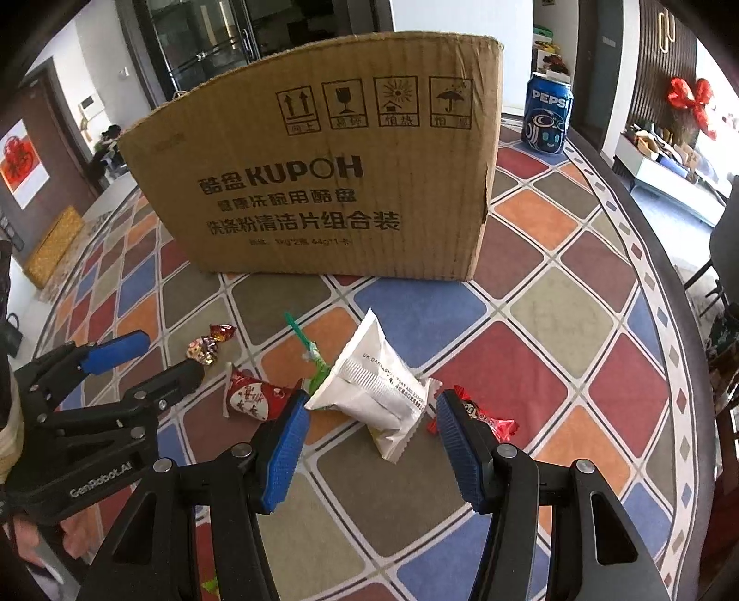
Operator: Verify: the white snack packet at (374, 384) has smaller depth from the camera than the round table at (596, 259). Answer in JSON.
Robot: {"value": true}
Operator: Estimate depth: point (179, 409). (Unit: cm) Answer in JSON.
Robot: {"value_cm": 16.2}
Operator: Guess how far point (435, 99) is from the lens. (Unit: cm) Answer in JSON.
Robot: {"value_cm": 8.4}
Operator: When you look at this photo, can you tell me which of the two, point (481, 180) or point (539, 202), is positioned farther away from the camera that took it? Answer in JSON.
Robot: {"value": "point (539, 202)"}
Operator: Estimate the distance between the camera and point (521, 422). (Unit: cm) Answer in JSON.
Robot: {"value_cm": 13.5}
